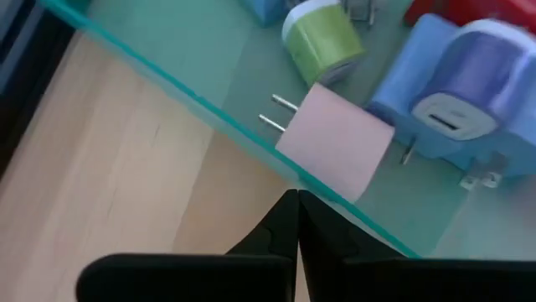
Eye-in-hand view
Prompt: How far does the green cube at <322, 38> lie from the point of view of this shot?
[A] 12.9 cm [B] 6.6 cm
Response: [A]

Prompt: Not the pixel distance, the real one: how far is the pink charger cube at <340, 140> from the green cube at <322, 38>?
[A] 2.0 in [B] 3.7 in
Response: [A]

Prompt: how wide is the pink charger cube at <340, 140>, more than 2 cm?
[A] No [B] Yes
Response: [B]

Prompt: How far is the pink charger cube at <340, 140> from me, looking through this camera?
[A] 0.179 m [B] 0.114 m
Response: [B]

